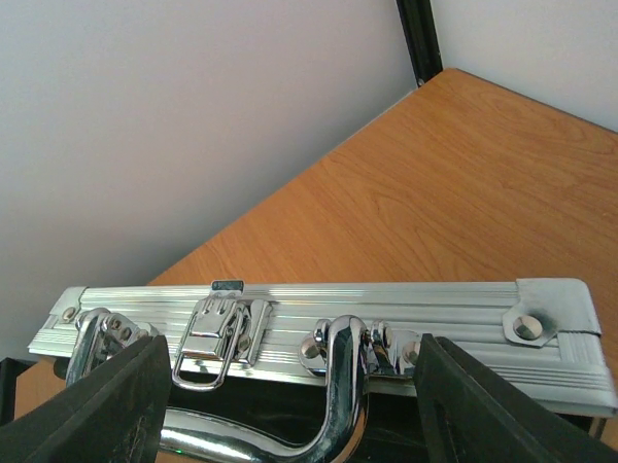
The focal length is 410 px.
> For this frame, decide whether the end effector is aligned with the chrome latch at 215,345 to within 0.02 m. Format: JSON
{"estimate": false}
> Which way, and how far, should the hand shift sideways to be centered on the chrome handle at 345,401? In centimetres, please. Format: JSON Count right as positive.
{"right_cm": 1.2}
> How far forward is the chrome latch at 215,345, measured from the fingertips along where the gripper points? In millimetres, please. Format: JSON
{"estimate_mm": 24}
